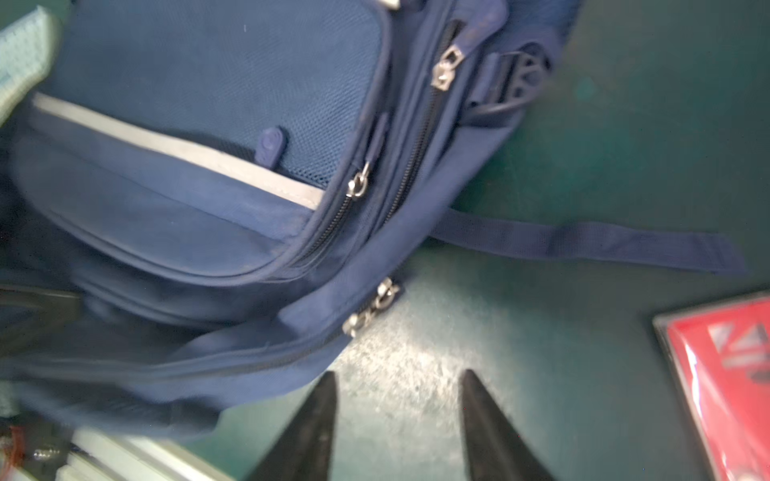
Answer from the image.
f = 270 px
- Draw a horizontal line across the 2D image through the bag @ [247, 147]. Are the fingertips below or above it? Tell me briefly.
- In the 2D image, the fingertips are below the bag @ [247, 147].
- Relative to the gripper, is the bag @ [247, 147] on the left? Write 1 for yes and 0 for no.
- 1
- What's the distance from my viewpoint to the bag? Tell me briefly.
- Maybe 13.7 centimetres.
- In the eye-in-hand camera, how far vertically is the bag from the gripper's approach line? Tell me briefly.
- 6.3 centimetres up.
